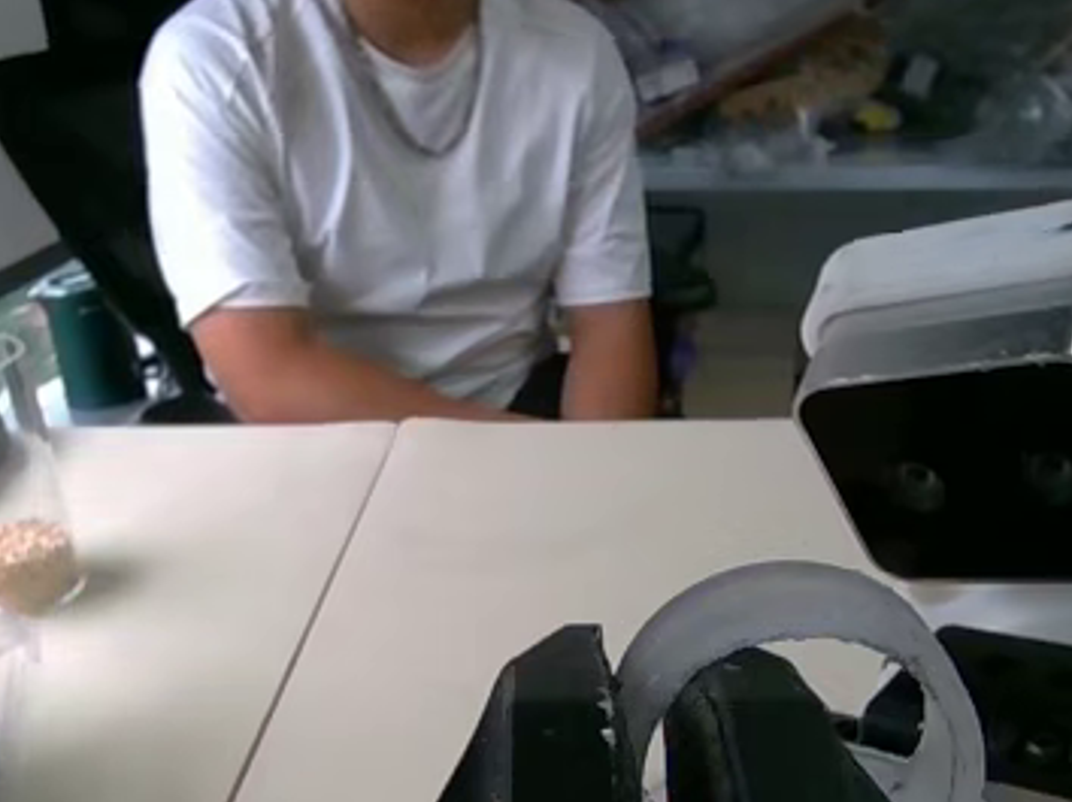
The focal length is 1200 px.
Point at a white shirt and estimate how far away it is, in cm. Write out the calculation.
Location: (431, 267)
Endpoints: (144, 95), (644, 220)
Size in the image = √((644 − 144)² + (220 − 95)²) = 515 px
Real size ≈ 43.3 cm
Depth = focal length × real size ÷ size in the image = 1200 × 43.3 ÷ 515 = 100.9 cm
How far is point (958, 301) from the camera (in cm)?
14.4
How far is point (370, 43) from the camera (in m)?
0.958
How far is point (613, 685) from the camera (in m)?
0.086
